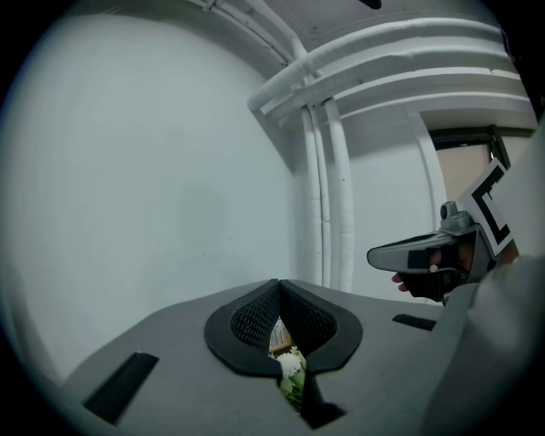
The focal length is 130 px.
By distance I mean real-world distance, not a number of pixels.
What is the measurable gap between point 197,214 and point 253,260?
0.420 meters

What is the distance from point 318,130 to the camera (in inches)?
29.46

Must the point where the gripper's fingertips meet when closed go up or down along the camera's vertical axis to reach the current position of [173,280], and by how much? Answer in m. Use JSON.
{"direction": "down", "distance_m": 0.218}

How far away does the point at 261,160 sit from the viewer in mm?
857

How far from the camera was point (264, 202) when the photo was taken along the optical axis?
861 mm

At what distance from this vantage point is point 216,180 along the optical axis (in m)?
0.624

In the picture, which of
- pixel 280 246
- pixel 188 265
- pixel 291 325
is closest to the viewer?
pixel 291 325

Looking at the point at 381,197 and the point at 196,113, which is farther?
the point at 381,197

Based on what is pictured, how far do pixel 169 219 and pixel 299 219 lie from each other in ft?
2.950

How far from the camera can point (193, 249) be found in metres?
0.527

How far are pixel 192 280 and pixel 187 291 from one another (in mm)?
57

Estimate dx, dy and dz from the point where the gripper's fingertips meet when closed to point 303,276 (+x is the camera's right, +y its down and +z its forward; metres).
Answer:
(0.244, 0.451, 0.932)

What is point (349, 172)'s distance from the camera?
0.657m

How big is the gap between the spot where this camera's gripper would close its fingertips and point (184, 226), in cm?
56.7

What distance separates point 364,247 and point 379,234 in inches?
4.98

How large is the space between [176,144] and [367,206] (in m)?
1.137

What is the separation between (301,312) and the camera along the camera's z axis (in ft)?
0.249

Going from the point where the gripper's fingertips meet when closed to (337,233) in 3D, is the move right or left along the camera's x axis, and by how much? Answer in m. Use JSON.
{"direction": "right", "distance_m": 0.371}

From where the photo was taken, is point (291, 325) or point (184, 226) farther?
point (184, 226)

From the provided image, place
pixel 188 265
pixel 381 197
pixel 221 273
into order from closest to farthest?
1. pixel 188 265
2. pixel 221 273
3. pixel 381 197

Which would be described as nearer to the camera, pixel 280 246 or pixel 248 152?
pixel 248 152

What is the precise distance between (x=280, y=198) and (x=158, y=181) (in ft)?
2.543

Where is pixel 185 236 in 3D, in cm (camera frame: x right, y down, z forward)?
(-39.7, 8.1, 50.5)

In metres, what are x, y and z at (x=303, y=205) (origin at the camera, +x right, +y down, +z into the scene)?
(0.244, -0.104, 1.057)

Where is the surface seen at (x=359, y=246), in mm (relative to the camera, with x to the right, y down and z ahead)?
(576, 193, 767)

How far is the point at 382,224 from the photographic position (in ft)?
2.227

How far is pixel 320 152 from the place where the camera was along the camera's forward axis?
747mm
